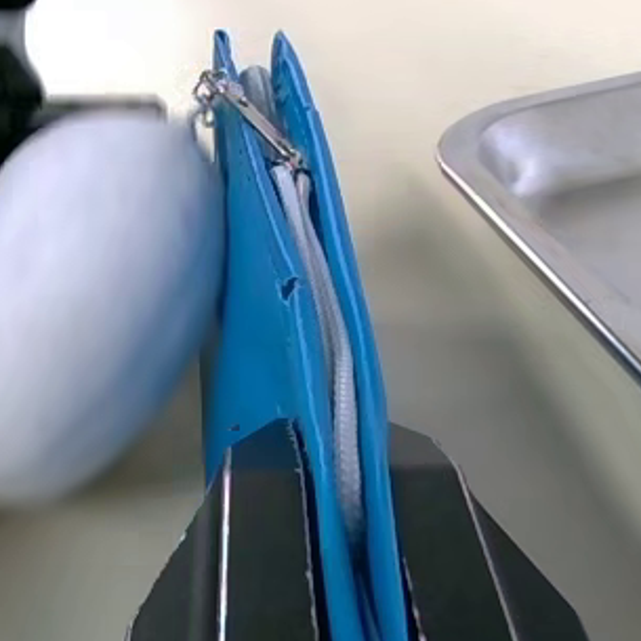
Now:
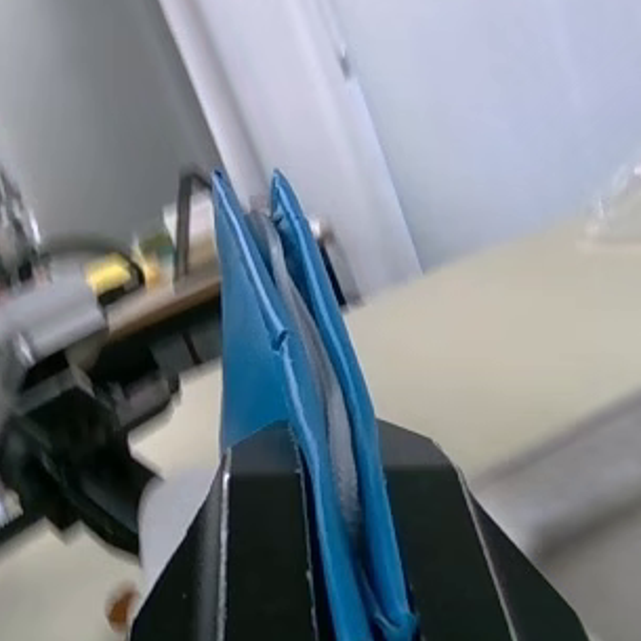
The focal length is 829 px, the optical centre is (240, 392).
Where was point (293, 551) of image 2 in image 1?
on the gripper
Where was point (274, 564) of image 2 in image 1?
on the gripper
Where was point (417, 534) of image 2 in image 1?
on the gripper
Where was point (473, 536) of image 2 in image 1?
on the gripper
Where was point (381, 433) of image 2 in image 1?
on the gripper
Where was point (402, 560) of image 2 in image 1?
on the gripper
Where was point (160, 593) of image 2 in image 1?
on the gripper
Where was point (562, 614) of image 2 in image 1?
on the gripper
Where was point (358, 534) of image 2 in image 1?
on the gripper
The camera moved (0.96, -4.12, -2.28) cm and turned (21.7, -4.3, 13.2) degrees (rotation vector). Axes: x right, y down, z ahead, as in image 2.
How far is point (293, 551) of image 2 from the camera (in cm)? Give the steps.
In image 1: it moves with the camera, so can't triangulate
Depth by eye ≈ 6.6 cm
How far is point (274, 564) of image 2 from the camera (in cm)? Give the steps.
In image 1: it moves with the camera, so can't triangulate
Depth by eye ≈ 6.5 cm
